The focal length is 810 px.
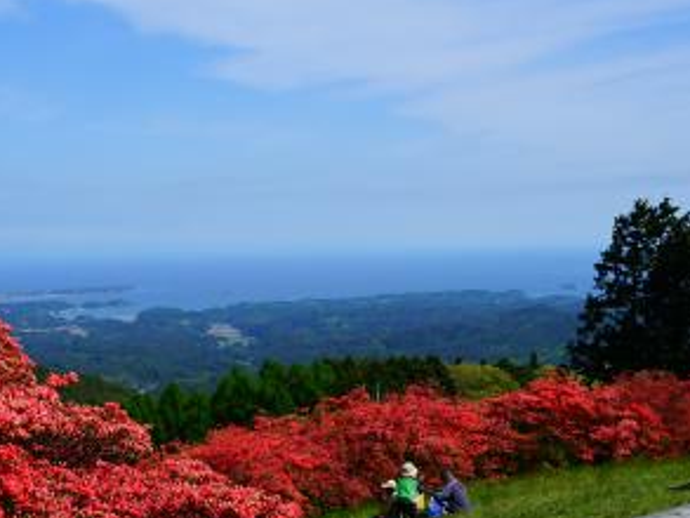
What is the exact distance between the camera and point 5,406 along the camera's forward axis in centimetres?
697

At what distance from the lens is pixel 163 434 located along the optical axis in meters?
38.5

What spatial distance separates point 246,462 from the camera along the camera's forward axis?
2346cm

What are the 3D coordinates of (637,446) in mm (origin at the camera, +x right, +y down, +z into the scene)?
(8410, 5479, 23815)

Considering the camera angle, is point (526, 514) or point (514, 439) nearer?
point (526, 514)

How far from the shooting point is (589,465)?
24.1 metres

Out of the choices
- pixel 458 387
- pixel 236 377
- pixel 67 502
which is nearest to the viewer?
pixel 67 502

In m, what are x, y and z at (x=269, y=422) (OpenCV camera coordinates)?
(-2.76, 5.95, 28.73)

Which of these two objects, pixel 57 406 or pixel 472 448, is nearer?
pixel 57 406

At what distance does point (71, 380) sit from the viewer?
32.4ft

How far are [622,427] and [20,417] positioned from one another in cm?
2008

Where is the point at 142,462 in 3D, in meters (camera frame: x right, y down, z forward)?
(-2.30, 2.32, 8.87)

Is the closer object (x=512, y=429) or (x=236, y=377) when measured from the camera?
(x=512, y=429)

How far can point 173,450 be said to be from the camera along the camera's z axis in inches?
1137

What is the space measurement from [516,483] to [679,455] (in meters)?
5.21

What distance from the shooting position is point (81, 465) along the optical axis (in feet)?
26.2

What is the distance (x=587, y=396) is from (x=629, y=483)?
209 inches

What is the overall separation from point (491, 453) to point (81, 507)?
19115mm

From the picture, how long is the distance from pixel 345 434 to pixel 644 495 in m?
9.65

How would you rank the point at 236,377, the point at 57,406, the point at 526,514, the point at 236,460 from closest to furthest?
the point at 57,406 → the point at 526,514 → the point at 236,460 → the point at 236,377

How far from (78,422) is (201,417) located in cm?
3238

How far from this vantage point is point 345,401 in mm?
30108

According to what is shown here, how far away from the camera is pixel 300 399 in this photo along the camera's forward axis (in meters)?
41.5
